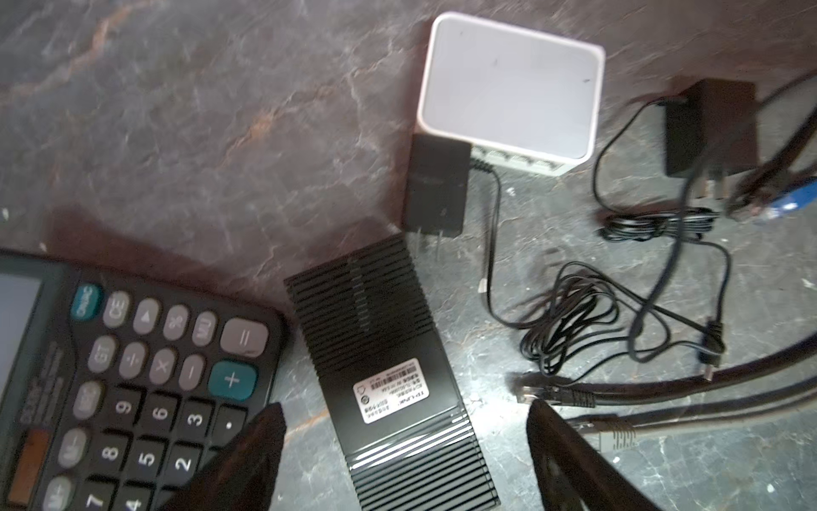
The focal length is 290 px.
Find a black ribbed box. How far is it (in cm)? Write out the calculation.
Pixel: (388, 376)
Edges: (330, 413), (450, 369)
Apparent size = √((450 - 330)² + (413 - 369)²) = 128 px
Physical size ≈ 6.5 cm
Depth = focal length · physical size / apparent size = 290 · 6.5 / 128 = 14.7 cm
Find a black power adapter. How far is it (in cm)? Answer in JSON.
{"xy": [437, 185], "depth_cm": 15.7}
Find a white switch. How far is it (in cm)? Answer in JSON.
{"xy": [509, 88], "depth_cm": 16.6}
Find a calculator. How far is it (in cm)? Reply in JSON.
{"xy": [132, 376], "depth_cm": 14.6}
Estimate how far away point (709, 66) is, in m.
0.198
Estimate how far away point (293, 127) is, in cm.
18.2
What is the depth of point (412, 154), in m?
0.158
